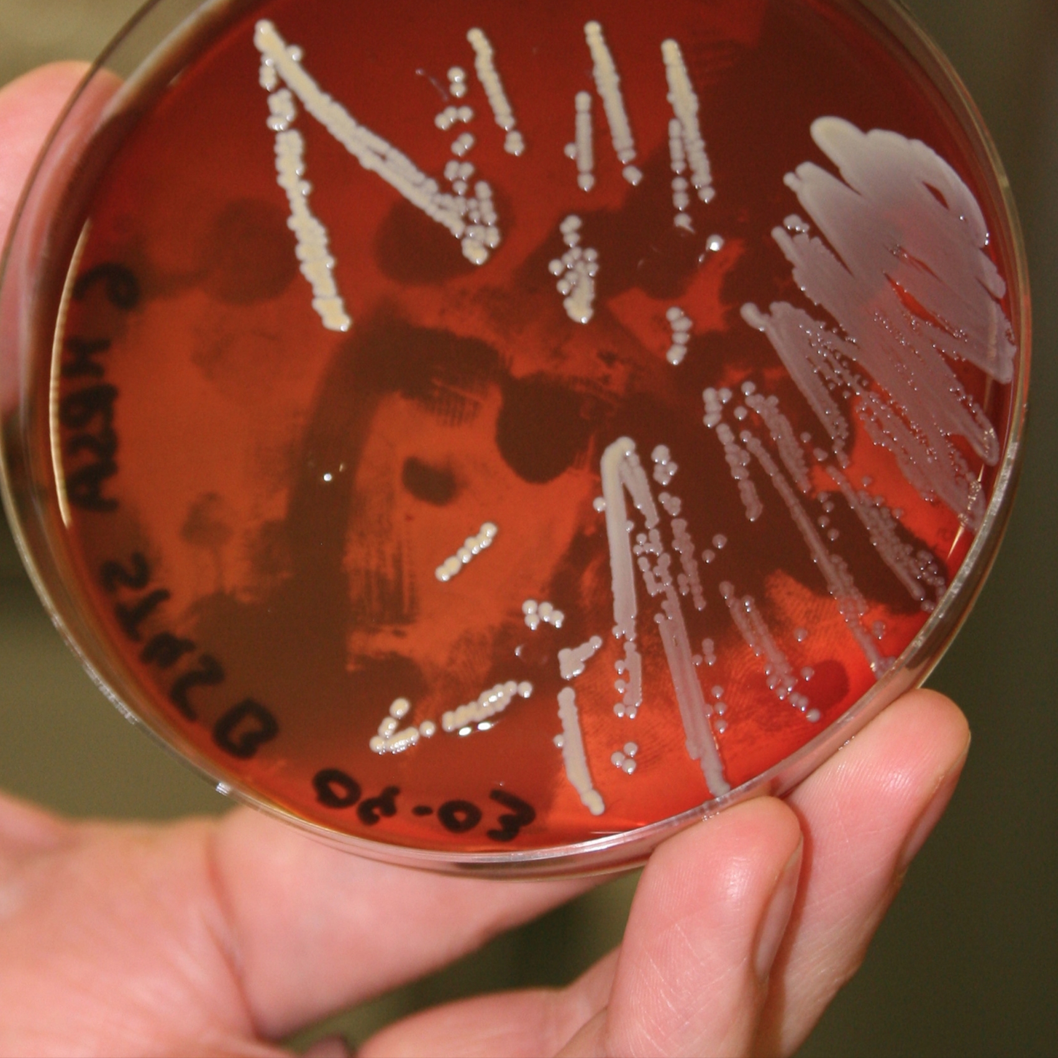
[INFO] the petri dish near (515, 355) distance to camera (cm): 15.1
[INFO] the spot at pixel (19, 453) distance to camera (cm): 15.9
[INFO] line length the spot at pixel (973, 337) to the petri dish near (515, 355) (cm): 4.0
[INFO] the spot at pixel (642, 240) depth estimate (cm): 14.9
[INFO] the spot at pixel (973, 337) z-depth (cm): 15.1
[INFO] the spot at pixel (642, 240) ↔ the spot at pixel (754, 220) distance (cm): 1.0
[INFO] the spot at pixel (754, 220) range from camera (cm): 14.9
